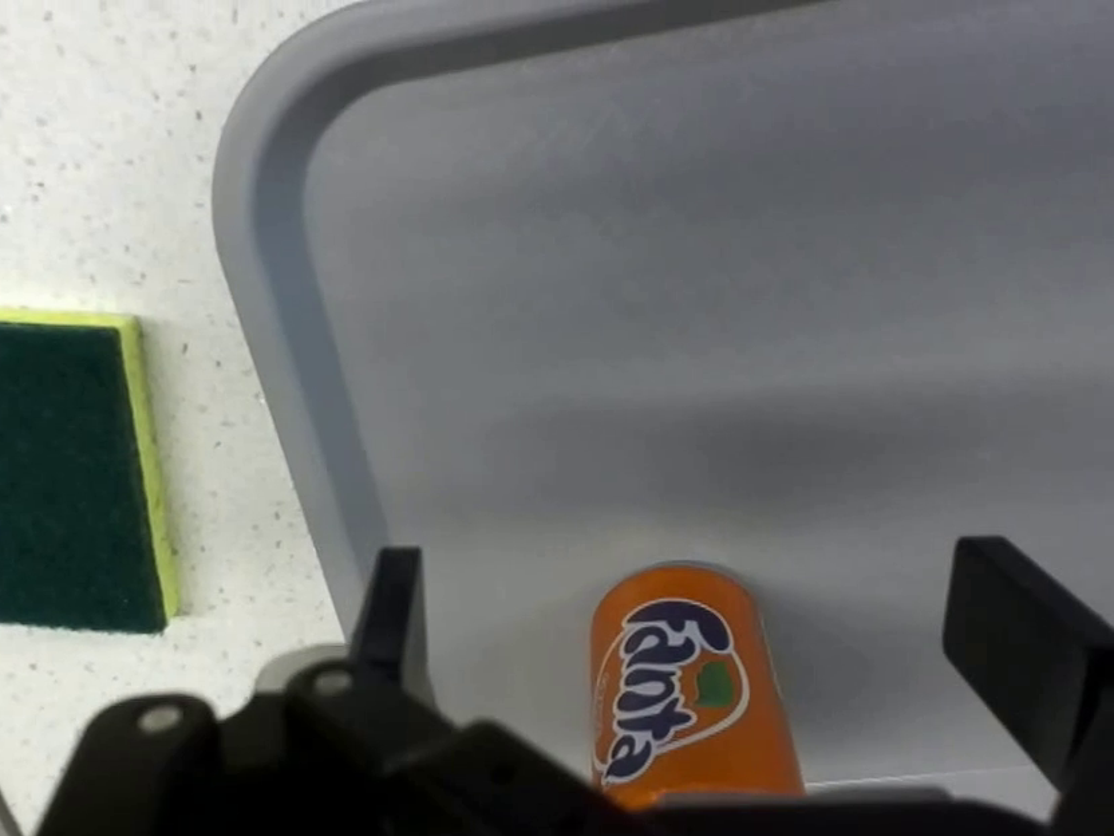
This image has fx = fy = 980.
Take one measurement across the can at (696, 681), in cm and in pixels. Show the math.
Actual size ≈ 5.3 cm
Edges: (591, 691), (773, 675)
Size in the image = √((773 - 591)² + (691 - 675)²) = 183 px
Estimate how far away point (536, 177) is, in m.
0.27
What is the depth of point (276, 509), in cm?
32.5
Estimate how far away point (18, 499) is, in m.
0.31
